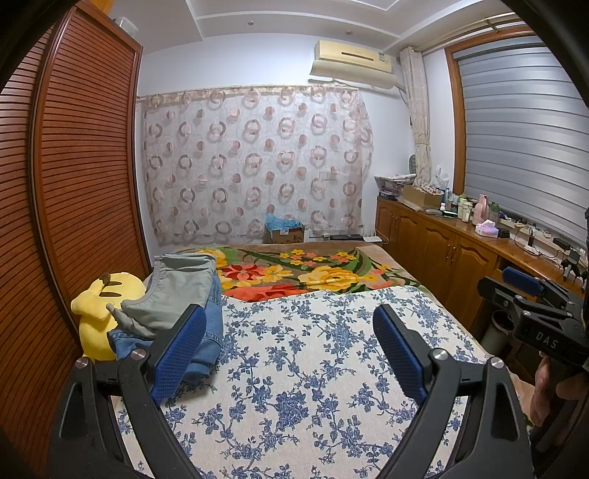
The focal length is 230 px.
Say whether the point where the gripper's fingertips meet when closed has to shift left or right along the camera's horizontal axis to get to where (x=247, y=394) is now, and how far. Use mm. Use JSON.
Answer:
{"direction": "left", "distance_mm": 60}

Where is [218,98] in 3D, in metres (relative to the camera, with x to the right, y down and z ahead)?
(-0.641, -1.385, 1.698)

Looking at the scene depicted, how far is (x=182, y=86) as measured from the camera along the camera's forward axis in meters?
1.585

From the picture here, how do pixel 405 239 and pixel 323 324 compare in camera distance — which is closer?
pixel 323 324

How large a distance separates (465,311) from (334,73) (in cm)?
225.3

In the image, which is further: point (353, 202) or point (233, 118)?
point (353, 202)

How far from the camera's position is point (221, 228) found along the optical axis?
2.150m

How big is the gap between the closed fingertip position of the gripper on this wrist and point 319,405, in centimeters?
23.5

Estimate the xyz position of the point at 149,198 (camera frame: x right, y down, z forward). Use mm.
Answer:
(-1372, -502, 1924)

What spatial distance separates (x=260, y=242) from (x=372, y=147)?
4.941 feet

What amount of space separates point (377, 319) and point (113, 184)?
1.187m

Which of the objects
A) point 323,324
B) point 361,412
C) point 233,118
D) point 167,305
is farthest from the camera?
point 233,118

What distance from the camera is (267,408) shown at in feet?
0.861

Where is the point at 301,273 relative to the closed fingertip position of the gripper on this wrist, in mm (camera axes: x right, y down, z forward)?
(71, 96, 1093)

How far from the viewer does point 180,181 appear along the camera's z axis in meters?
1.925

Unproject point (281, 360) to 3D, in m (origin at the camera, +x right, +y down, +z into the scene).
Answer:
(-0.011, 0.188, 0.350)

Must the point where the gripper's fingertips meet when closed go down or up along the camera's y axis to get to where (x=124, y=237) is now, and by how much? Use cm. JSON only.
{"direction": "up", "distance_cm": 9.3}

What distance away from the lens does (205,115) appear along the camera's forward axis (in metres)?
1.740

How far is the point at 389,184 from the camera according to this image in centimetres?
207.1

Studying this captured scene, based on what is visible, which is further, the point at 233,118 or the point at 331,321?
the point at 233,118

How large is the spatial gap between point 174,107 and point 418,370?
237.1cm

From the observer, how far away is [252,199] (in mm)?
2103

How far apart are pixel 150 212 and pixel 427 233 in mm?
2554

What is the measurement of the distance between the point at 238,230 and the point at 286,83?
1.514 m

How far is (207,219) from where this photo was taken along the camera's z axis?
2095 mm

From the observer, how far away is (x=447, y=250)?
1375 mm

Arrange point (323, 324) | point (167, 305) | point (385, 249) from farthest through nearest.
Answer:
point (385, 249) > point (323, 324) > point (167, 305)
